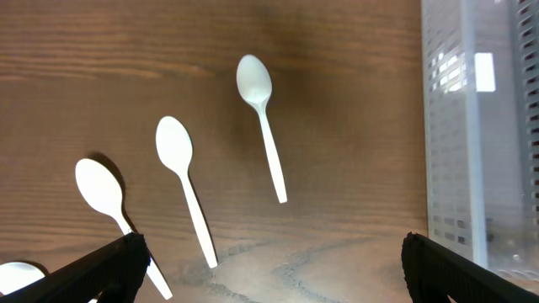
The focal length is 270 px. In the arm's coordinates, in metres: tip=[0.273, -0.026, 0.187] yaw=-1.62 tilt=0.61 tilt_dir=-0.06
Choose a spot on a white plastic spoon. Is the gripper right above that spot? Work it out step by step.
White plastic spoon: pixel (98, 184)
Where the gripper would land: (268, 212)
Error right in the image ≈ -0.180 m
Error up in the image ≈ 0.026 m
Image right, in the arm's axes = (cos(yaw), sin(yaw)) = (cos(-1.62), sin(-1.62)) = (-0.049, -0.999)
Image up, in the arm's axes = (-sin(yaw), cos(yaw)) = (0.999, -0.049)
Move = error right * image right + error up * image up = -0.180 * (-0.049, -0.999) + 0.026 * (0.999, -0.049) = (0.035, 0.179) m
Target = tip + move = (0.273, -0.026) + (0.035, 0.179) = (0.308, 0.153) m
Length of the move = sqrt(0.035^2 + 0.179^2) = 0.182 m
Lined up (within 0.02 m)? 0.182 >= 0.02, so no
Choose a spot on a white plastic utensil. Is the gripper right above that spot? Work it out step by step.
White plastic utensil: pixel (253, 79)
Where the gripper would land: (268, 212)
Error right in the image ≈ -0.018 m
Error up in the image ≈ 0.144 m
Image right, in the arm's axes = (cos(yaw), sin(yaw)) = (cos(-1.62), sin(-1.62)) = (-0.049, -0.999)
Image up, in the arm's axes = (-sin(yaw), cos(yaw)) = (0.999, -0.049)
Move = error right * image right + error up * image up = -0.018 * (-0.049, -0.999) + 0.144 * (0.999, -0.049) = (0.145, 0.011) m
Target = tip + move = (0.273, -0.026) + (0.145, 0.011) = (0.418, -0.015) m
Length of the move = sqrt(0.145^2 + 0.011^2) = 0.145 m
Lined up (within 0.02 m)? 0.145 >= 0.02, so no
